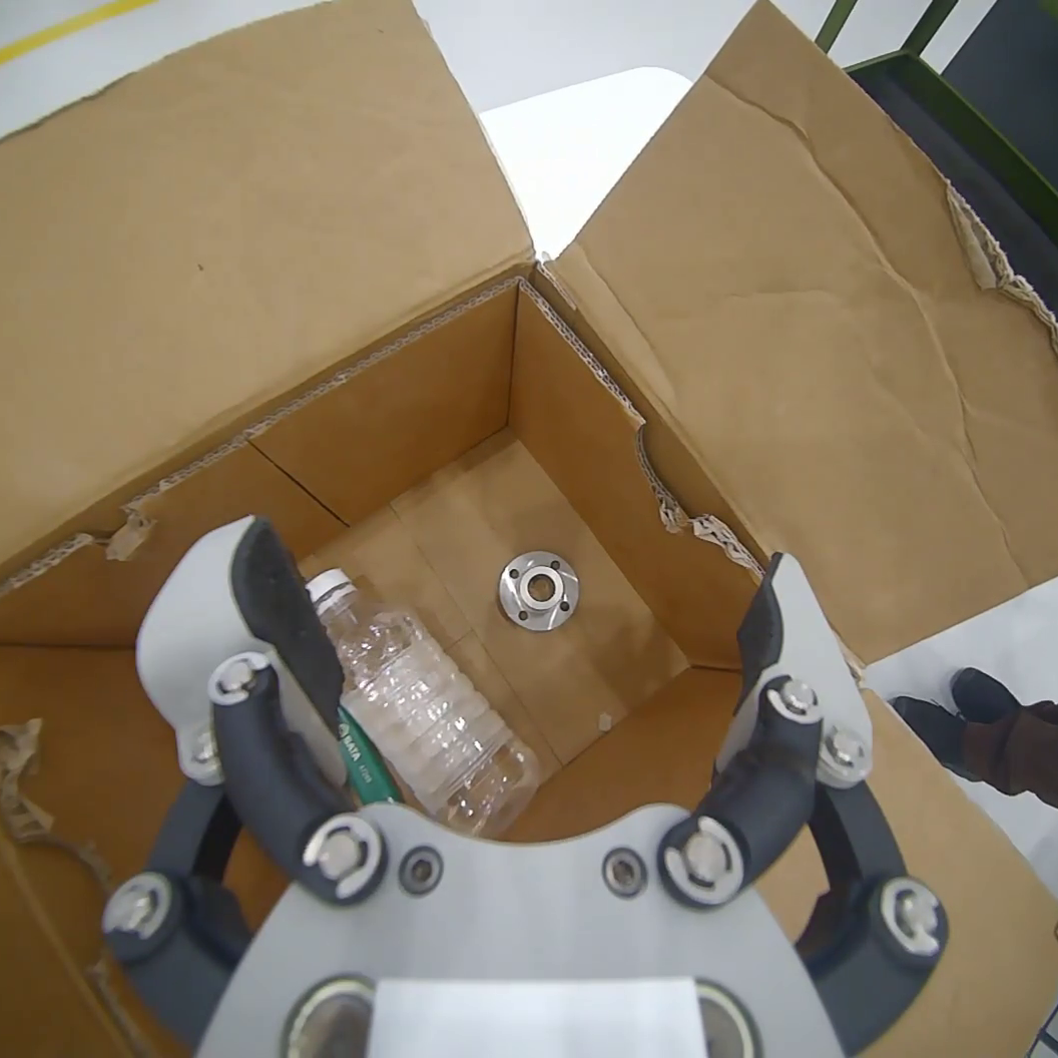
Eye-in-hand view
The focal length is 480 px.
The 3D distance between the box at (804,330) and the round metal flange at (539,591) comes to 22 centimeters.
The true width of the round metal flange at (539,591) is 6 centimeters.
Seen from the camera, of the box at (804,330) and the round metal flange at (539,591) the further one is the round metal flange.
